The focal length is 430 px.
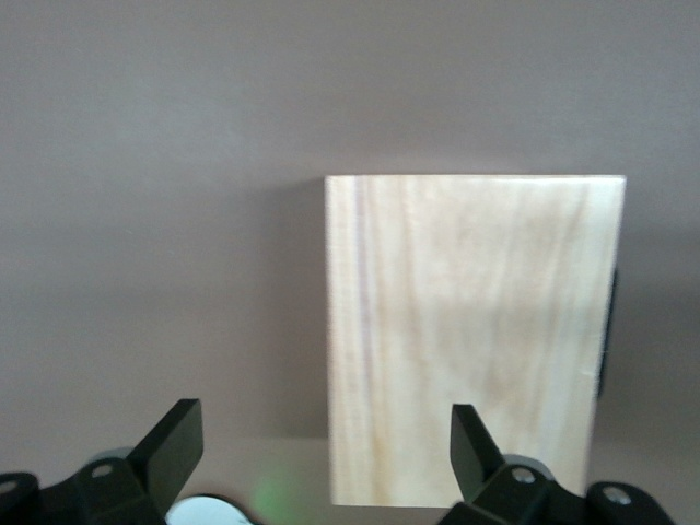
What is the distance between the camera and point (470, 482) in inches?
5.15

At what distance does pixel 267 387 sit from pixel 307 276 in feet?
0.618

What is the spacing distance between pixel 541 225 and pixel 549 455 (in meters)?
0.236

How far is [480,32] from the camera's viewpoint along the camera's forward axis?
1.755ft

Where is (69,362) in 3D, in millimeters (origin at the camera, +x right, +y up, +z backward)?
(-440, -148, -651)

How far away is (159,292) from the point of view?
2.044 feet

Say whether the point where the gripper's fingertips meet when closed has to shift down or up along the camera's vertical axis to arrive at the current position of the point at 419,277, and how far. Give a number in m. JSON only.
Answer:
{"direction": "up", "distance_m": 0.053}

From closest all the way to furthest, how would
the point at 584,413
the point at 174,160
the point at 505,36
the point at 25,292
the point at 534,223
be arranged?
the point at 534,223 < the point at 584,413 < the point at 505,36 < the point at 174,160 < the point at 25,292

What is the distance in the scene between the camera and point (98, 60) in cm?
55.6

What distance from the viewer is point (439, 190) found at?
1.221 feet

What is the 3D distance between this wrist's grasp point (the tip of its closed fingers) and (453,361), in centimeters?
26.7

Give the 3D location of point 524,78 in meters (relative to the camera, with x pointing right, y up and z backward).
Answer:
(0.221, 0.245, -0.545)

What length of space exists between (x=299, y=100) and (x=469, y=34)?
0.234 meters

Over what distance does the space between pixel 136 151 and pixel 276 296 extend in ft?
0.914

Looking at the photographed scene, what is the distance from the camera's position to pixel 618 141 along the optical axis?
0.558 metres

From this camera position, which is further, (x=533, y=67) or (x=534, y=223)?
(x=533, y=67)

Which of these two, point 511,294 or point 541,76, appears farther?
point 541,76

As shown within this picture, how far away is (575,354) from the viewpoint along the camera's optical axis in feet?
1.319

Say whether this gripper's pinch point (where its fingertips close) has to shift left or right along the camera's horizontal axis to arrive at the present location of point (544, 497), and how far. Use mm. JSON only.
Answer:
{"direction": "right", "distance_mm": 55}

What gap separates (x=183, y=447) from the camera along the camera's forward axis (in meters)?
0.136

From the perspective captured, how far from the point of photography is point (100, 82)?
1.845 ft

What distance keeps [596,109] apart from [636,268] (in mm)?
227

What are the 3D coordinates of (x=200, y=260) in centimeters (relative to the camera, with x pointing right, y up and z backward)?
(-22.0, 0.9, -61.1)

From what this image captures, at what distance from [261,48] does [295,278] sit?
0.309 metres

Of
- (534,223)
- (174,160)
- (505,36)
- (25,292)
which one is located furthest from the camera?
(25,292)

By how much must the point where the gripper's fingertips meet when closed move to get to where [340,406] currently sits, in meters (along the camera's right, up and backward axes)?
(-0.002, -0.076, -0.258)
